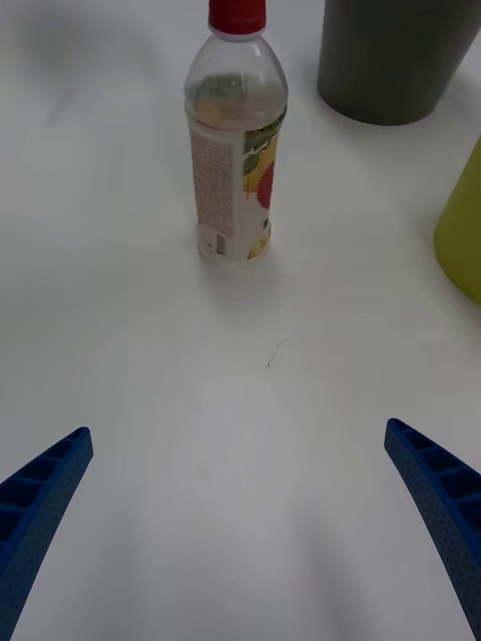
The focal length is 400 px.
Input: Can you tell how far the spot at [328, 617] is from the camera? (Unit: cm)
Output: ~23.0 cm
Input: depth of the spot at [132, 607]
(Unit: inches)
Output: ~8.9 in
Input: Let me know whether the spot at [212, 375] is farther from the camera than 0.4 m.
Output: No
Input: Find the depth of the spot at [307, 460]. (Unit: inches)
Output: ~10.8 in
